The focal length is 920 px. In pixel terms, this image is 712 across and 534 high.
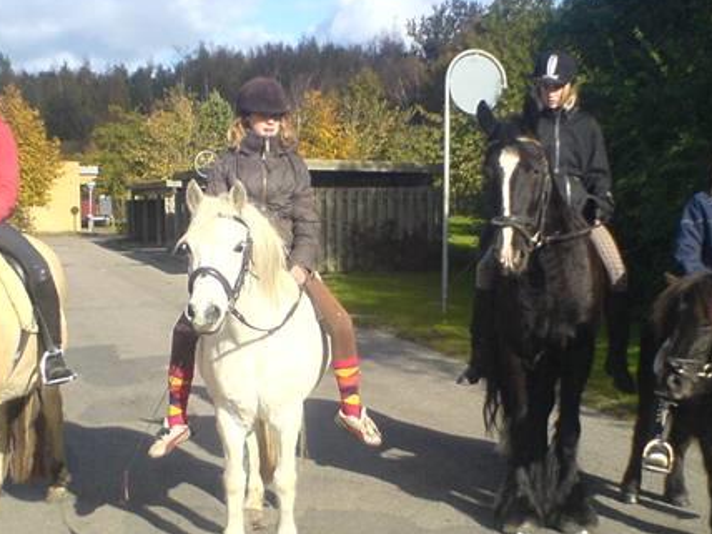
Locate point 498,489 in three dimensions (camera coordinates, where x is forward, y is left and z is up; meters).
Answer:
(6.45, -1.00, -1.58)

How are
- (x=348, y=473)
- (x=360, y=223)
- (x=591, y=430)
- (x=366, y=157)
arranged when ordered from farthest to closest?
(x=366, y=157) > (x=360, y=223) > (x=591, y=430) > (x=348, y=473)

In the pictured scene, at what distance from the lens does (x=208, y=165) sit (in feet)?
19.1

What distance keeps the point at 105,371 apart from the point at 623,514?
688cm

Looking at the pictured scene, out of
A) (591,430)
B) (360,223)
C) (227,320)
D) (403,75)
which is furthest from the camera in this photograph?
(403,75)

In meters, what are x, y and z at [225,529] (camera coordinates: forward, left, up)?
(5.47, 0.79, -1.59)

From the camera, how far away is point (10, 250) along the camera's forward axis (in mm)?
6107

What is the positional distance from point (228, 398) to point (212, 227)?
1.03 meters

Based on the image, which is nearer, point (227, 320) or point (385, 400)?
point (227, 320)

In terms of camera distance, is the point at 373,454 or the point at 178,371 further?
the point at 373,454

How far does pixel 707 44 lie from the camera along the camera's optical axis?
44.5 ft

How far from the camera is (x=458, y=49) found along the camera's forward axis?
167 feet

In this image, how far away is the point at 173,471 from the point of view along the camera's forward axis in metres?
7.08

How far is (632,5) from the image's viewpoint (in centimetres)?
1678

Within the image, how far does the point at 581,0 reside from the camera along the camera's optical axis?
1750cm

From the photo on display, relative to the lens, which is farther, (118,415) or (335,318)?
(118,415)

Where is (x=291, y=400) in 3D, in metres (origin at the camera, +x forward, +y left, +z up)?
(5.07, 0.36, -0.74)

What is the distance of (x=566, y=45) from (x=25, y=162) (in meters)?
39.3

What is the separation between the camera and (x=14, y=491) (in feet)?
21.8

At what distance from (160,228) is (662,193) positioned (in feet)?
96.0

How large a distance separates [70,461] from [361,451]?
2384 mm

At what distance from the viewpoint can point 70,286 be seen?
68.4 feet

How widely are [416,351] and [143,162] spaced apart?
135ft
